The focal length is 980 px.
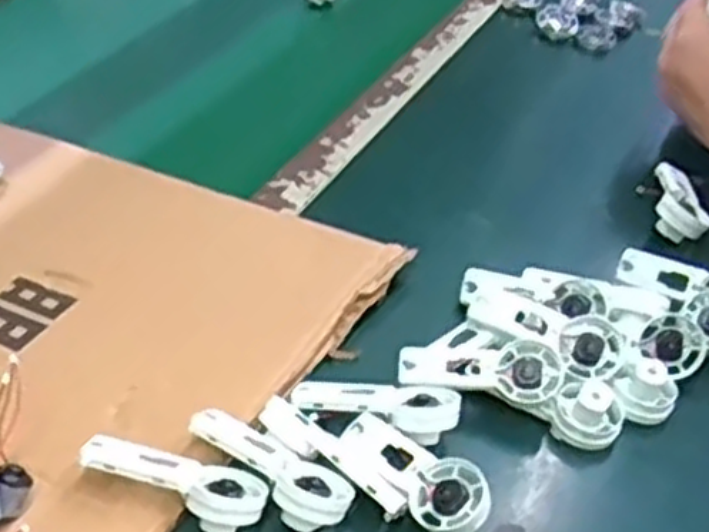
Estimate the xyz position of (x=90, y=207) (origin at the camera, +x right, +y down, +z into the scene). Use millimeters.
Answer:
(-182, -39, 676)

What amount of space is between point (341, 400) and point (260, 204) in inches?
8.46

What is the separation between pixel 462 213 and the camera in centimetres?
71.4

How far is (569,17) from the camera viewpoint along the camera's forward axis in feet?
3.173

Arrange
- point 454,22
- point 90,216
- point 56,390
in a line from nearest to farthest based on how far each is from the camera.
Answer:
point 56,390, point 90,216, point 454,22

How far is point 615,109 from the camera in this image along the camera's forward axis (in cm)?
87.8

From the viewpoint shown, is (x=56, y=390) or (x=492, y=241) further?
(x=492, y=241)

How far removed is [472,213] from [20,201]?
319 millimetres

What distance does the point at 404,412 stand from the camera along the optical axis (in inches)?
20.84

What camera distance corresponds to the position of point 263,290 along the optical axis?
0.618 meters

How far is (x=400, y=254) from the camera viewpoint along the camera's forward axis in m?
0.652

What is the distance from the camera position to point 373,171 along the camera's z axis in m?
0.745

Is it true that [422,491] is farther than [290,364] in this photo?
No

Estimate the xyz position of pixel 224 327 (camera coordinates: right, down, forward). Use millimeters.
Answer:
(-79, 38, 591)

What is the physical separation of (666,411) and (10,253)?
1.387 ft

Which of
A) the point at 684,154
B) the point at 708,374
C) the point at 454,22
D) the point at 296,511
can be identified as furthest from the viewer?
the point at 454,22

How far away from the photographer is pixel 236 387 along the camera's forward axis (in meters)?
0.548

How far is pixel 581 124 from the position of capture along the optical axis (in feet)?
2.789

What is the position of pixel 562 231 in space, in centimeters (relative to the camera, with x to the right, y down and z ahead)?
(14.7, -2.3, 69.9)

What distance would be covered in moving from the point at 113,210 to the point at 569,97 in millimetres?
432

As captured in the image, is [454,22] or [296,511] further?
[454,22]

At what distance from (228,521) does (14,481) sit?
0.344 feet

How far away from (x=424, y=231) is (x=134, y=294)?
0.673ft
